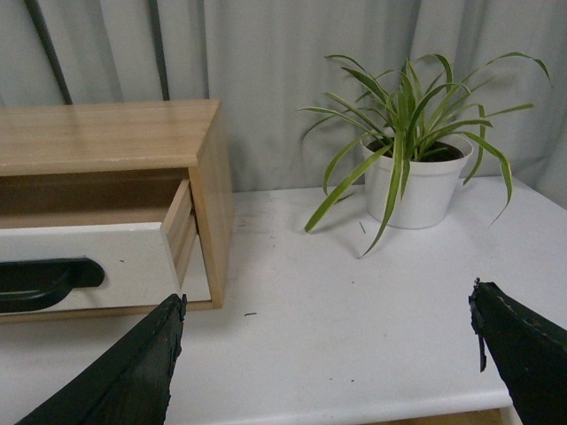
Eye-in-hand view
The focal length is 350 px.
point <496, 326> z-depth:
0.089 m
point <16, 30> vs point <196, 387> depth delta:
0.159 m
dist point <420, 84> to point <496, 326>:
0.625 m
